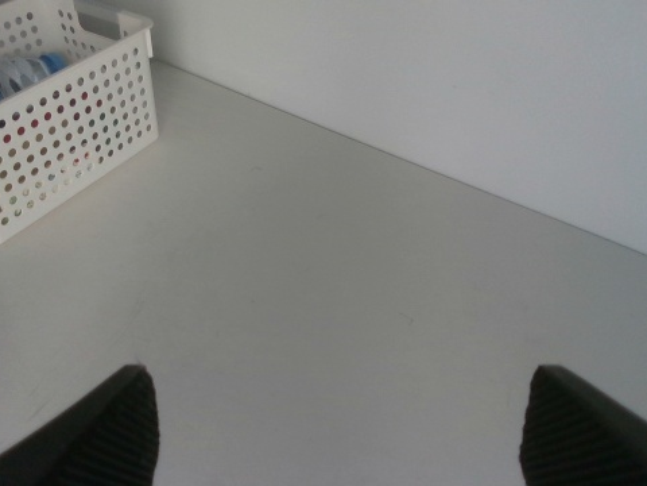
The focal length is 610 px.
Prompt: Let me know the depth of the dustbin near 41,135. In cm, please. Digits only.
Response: 58.1

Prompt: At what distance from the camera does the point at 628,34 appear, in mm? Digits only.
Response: 498

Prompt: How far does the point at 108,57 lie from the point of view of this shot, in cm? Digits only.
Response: 61.0

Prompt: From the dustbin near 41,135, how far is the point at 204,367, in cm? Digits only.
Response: 27.7

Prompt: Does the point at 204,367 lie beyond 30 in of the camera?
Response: no

